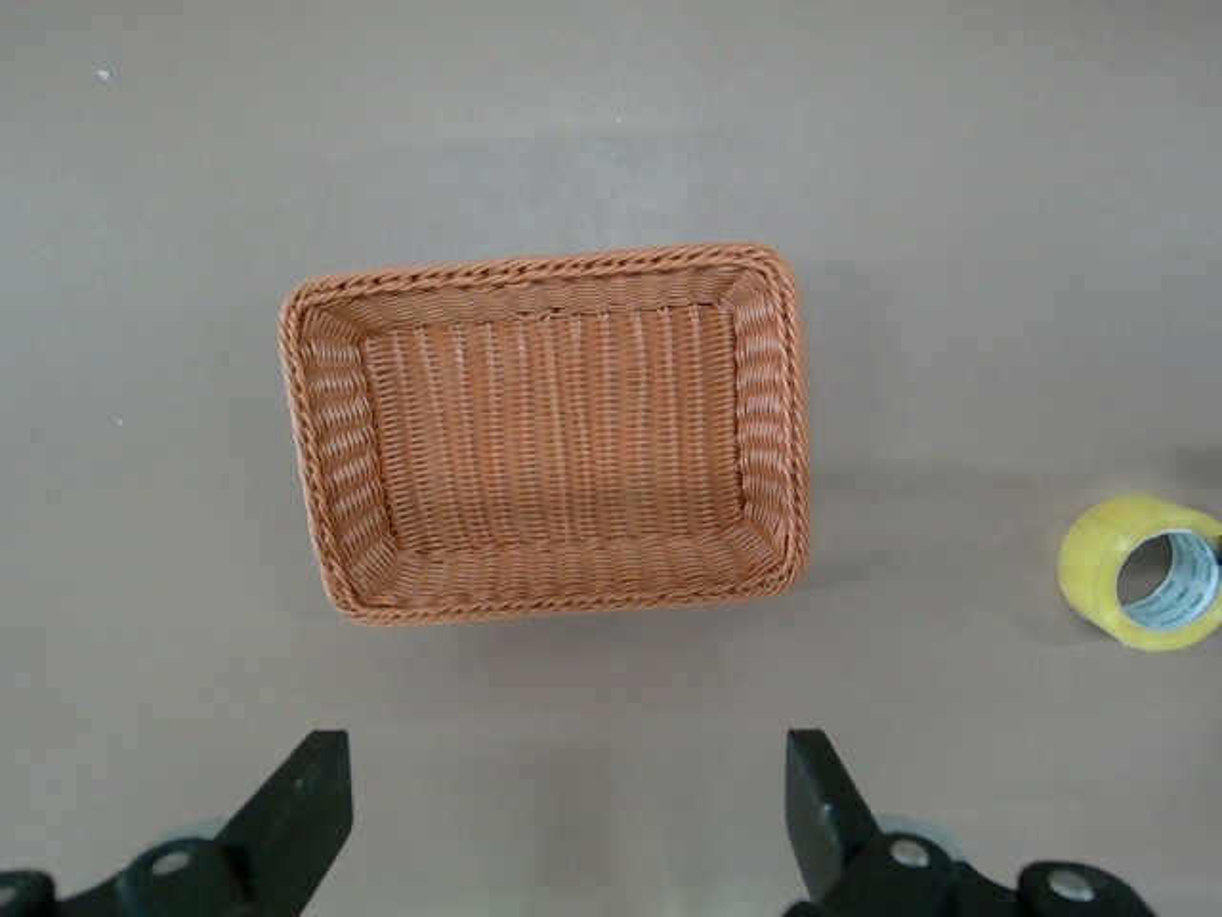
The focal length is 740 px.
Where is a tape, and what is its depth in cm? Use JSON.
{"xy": [1117, 556], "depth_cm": 53.8}
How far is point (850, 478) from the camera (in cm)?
56.2
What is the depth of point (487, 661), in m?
0.584
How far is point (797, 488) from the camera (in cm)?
49.3
